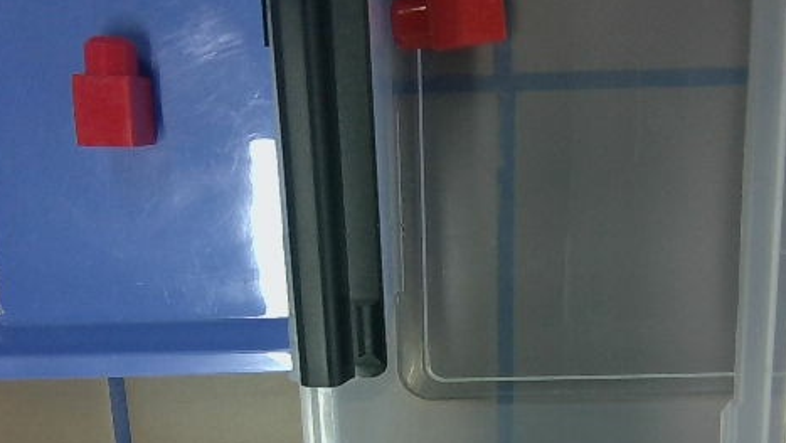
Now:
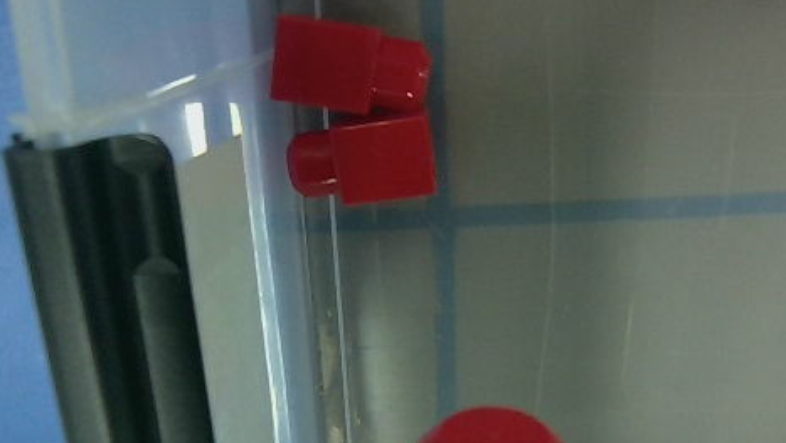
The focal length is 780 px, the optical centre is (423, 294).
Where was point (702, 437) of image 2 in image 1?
[719, 280]
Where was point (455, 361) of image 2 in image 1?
[513, 207]
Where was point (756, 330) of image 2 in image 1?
[761, 184]
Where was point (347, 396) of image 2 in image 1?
[423, 238]
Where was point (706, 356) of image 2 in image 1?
[720, 206]
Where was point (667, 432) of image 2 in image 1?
[689, 275]
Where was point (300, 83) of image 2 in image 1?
out of view
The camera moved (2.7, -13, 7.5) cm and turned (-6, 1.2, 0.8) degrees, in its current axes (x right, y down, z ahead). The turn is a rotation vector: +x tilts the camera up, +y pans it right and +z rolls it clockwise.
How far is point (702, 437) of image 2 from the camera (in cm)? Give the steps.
Match in image 1: (719, 280)
Lens distortion: small
Corrected for the turn = (719, 280) rotated by (6, -1.2, -0.8) degrees = (702, 194)
Disparity in y = 194 - 437 = -243 px
Pixels from centre = 194 - 294 = -100 px
Depth = (focal length · move down - pixels from centre · move ahead) / disparity = (780 · (-13) - (-100) · 7.5) / (-243) = (-10140 - (-750)) / (-243) = -9390 / (-243) = 38.6 cm
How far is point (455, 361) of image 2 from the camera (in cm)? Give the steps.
Match in image 1: (513, 207)
Lens distortion: small
Corrected for the turn = (513, 207) rotated by (6, -1.2, -0.8) degrees = (496, 122)
Disparity in y = 122 - 361 = -239 px
Pixels from centre = 122 - 294 = -172 px
Depth = (focal length · move down - pixels from centre · move ahead) / disparity = (780 · (-13) - (-172) · 7.5) / (-239) = (-10140 - (-1290)) / (-239) = -8850 / (-239) = 37.0 cm
